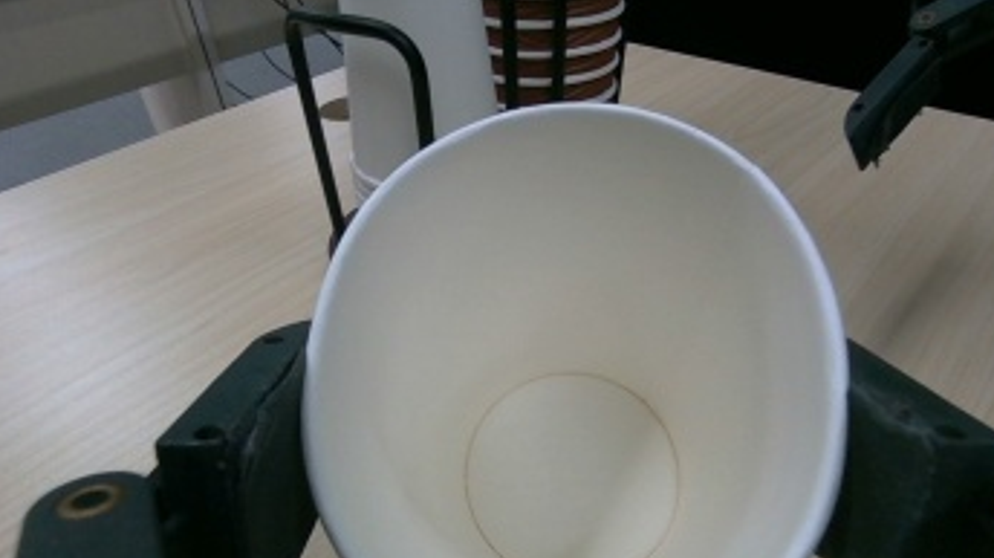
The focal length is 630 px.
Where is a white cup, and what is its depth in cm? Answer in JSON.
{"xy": [576, 394], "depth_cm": 13.8}
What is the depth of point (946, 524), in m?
0.066
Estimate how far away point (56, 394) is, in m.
0.267
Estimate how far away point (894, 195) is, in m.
0.350
